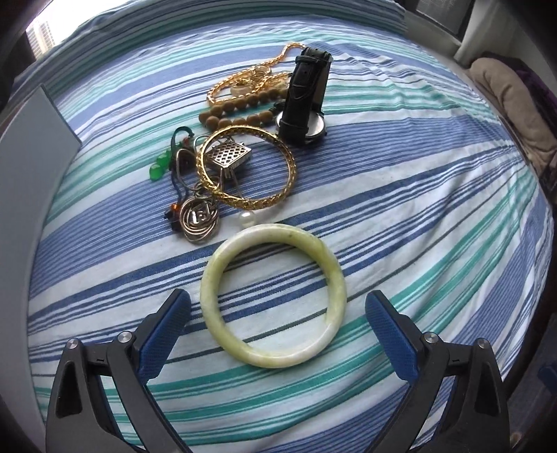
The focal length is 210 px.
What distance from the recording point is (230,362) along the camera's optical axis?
0.10m

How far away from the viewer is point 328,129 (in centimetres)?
16.1

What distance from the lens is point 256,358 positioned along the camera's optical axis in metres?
0.09

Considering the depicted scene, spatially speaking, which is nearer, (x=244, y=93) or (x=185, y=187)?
(x=185, y=187)

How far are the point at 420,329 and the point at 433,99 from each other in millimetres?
313

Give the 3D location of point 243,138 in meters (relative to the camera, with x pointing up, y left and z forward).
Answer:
(0.070, 0.025, 0.151)

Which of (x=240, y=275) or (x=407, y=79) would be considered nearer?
(x=240, y=275)

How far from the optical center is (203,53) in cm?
21.5

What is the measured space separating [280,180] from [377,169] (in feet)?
0.25

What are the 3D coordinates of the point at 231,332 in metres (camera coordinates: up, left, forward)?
(-0.055, 0.024, 0.104)

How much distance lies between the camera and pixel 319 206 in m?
0.13

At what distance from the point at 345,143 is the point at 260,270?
11.8 centimetres

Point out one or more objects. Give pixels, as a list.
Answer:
- jade bangle (273,296)

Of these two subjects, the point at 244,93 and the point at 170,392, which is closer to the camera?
the point at 170,392

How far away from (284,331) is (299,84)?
0.467 ft

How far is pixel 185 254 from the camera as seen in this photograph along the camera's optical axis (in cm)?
11.8

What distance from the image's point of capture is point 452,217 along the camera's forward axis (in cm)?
13.9

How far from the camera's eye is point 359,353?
102 mm
